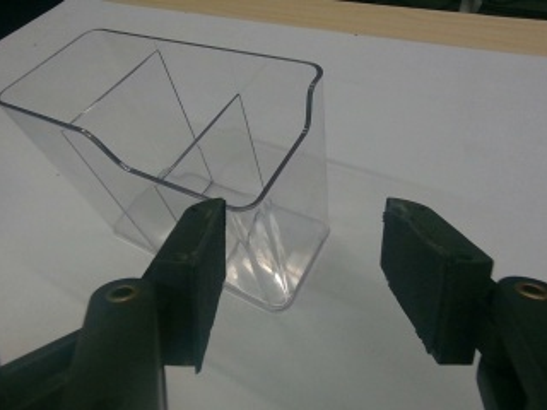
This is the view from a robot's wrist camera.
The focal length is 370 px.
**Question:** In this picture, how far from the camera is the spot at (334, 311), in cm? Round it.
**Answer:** roughly 18 cm

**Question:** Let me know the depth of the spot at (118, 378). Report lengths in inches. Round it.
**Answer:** roughly 2 in

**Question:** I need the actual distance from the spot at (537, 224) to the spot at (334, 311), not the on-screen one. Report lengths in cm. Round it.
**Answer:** roughly 11 cm

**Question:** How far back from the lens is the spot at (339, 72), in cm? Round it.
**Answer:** roughly 29 cm

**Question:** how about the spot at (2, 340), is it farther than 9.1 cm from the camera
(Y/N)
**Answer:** Y

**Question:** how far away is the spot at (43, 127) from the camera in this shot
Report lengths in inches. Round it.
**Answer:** roughly 6 in

